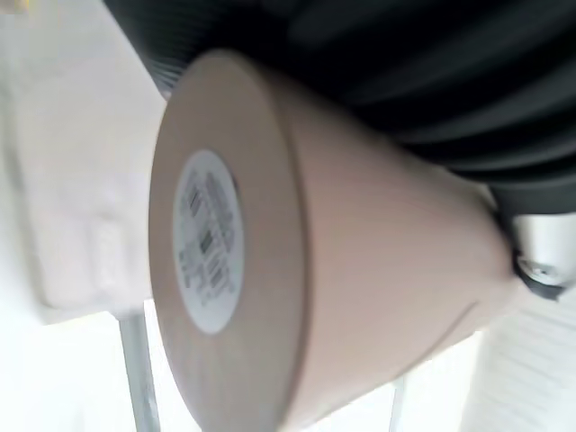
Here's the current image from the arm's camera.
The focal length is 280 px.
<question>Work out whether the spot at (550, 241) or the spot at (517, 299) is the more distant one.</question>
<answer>The spot at (517, 299)</answer>
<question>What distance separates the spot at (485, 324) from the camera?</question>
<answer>10.0 cm</answer>
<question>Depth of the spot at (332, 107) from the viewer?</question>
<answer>6.3 cm</answer>
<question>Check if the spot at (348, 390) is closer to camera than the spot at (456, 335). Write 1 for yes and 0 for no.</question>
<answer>1</answer>
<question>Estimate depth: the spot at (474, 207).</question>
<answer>8.1 cm</answer>
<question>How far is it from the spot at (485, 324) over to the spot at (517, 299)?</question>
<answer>1.6 cm</answer>
